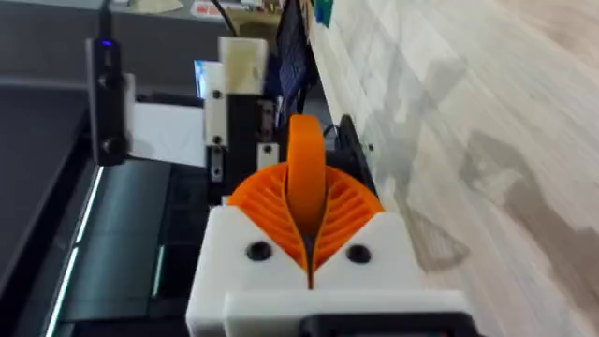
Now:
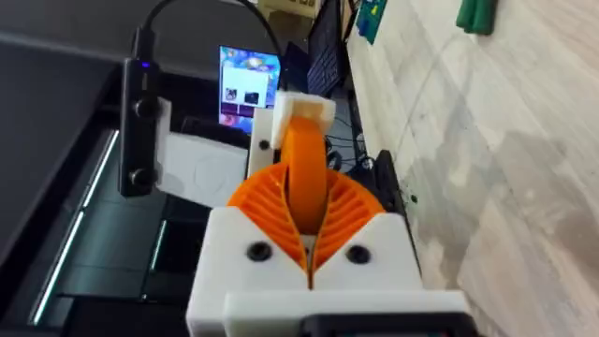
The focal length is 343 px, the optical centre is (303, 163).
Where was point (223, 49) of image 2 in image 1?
[197, 62]
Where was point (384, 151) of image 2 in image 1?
[345, 116]
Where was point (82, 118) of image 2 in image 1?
[65, 150]
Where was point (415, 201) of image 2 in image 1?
[371, 149]
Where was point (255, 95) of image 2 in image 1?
hidden
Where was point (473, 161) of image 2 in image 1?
[409, 96]
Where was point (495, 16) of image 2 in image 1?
out of view
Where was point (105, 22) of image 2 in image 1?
[78, 53]
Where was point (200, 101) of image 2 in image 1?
hidden
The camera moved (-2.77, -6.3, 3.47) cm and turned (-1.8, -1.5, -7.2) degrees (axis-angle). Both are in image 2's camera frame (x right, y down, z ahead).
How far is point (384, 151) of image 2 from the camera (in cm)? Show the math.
Same point in image 1: (345, 116)
Lens distortion: small
Corrected for the turn = (345, 116) rotated by (1.8, 1.5, 7.2) degrees = (361, 111)
Parallax in y = 111 - 151 = -40 px
Pixels from centre = 111 - 163 = -52 px
Depth = (focal length * move down - pixels from centre * move ahead) / parallax = (343 * (-6.3) - (-52) * 3.47) / (-40) = (-2160.9 - (-180.44)) / (-40) = -1980.46 / (-40) = 49.5 cm
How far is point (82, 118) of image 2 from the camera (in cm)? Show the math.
Same point in image 1: (65, 150)
Lens distortion: small
Corrected for the turn = (65, 150) rotated by (1.8, 1.5, 7.2) degrees = (81, 111)
Parallax in y = 111 - 118 = -7 px, too small to triangulate
Depth by eye ~ 276.4 cm
